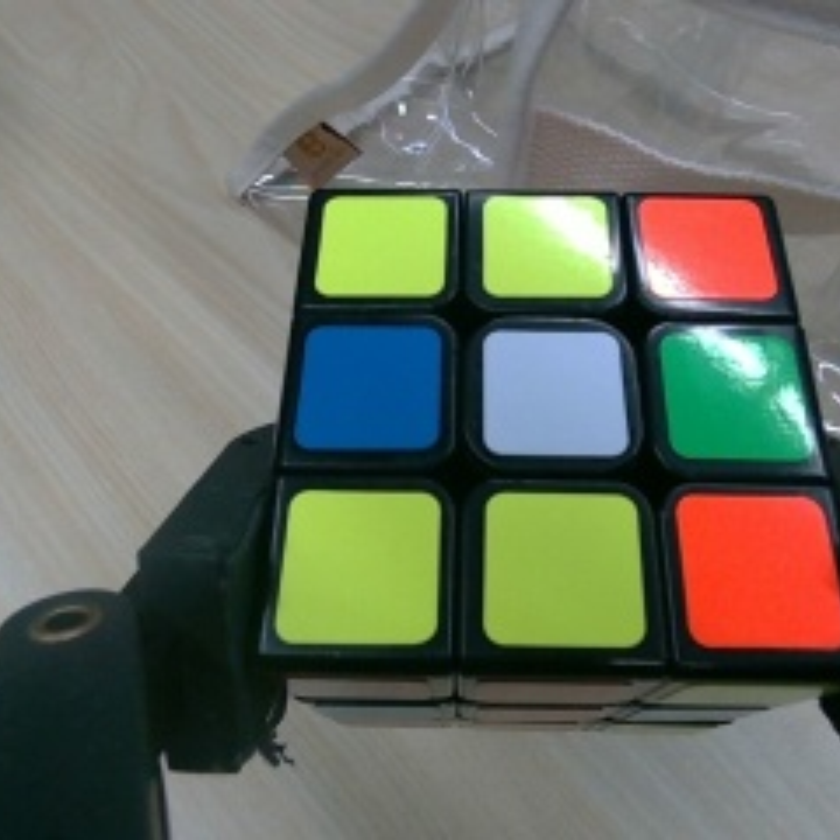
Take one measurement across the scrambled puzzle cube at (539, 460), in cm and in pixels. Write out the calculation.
True span: about 5.2 cm
Edges: (278, 460), (824, 460)
Span in the image = 824 - 278 = 546 px
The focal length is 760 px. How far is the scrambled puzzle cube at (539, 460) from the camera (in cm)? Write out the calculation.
Distance from the camera = focal length * true span / span in the image = 760 * 5.2 / 546 = 7.2 cm
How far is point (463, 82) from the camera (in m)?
0.343
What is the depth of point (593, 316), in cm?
7.9
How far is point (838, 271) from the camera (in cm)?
29.7
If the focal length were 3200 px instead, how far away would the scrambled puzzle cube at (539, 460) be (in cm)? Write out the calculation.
Distance from the camera = focal length * true span / span in the image = 3200 * 5.2 / 546 = 30.5 cm
